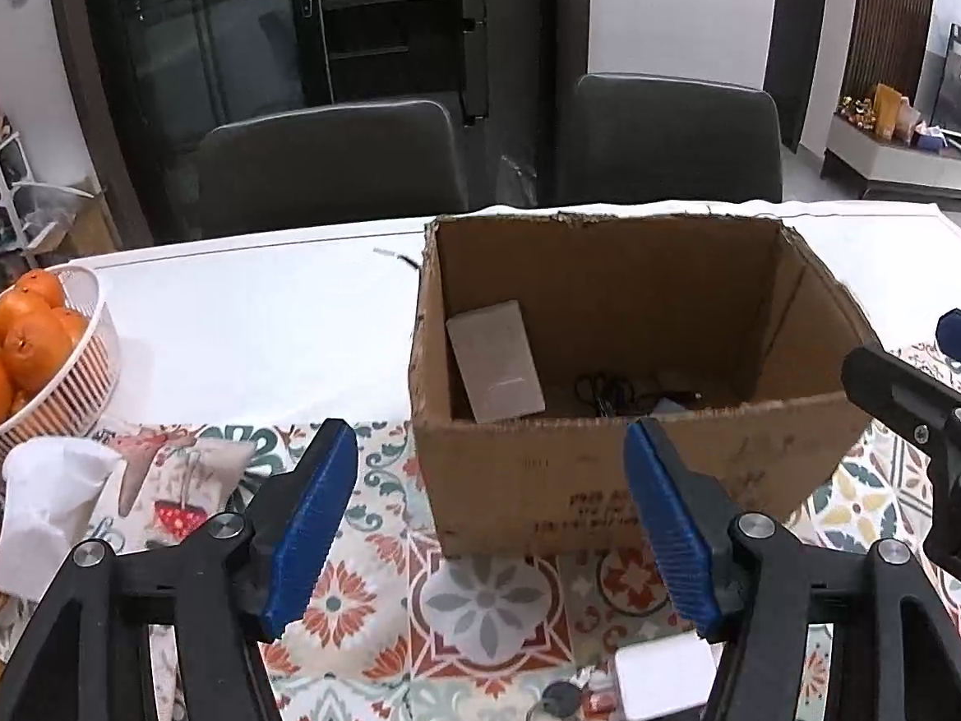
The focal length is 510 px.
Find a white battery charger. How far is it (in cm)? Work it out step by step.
Pixel: (496, 369)
Edges: (460, 374), (531, 355)
Apparent size = sqrt((531 - 460)^2 + (374 - 355)^2) = 73 px
True size ≈ 4.7 cm
Distance = focal length * true size / apparent size = 510 * 4.7 / 73 = 32.8 cm
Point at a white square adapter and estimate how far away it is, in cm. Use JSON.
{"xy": [665, 681], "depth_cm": 19.3}
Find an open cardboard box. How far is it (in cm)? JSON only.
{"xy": [524, 479], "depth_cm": 20.6}
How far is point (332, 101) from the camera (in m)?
1.34
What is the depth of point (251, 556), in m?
0.07
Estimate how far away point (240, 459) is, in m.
0.30
